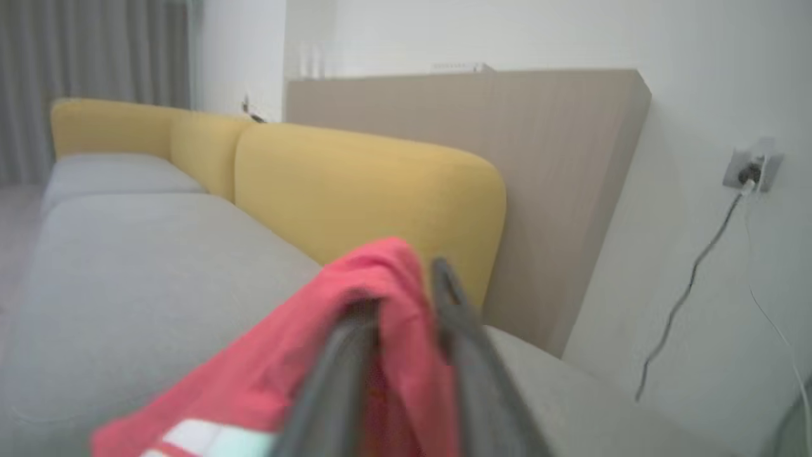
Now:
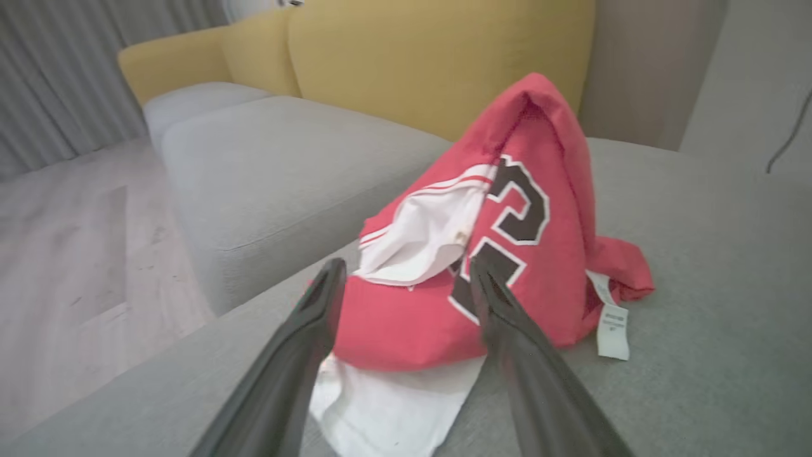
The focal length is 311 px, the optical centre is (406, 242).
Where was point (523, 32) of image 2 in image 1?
[441, 223]
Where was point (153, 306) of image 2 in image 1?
out of view
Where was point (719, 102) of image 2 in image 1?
[602, 298]
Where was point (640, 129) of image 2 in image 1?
[538, 315]
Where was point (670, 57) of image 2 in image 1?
[562, 262]
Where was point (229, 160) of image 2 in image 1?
[103, 275]
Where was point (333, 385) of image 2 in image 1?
out of view
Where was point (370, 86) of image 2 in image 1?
[300, 218]
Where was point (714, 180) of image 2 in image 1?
[594, 419]
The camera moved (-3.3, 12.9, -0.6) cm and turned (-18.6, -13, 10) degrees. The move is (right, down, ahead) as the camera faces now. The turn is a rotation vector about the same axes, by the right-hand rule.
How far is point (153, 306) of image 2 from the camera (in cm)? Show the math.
Match in image 1: out of view, so can't triangulate
Depth: about 85.5 cm
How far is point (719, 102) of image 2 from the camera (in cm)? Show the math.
Match in image 1: (602, 298)
Lens distortion: too large to triangulate
Depth: about 73.4 cm
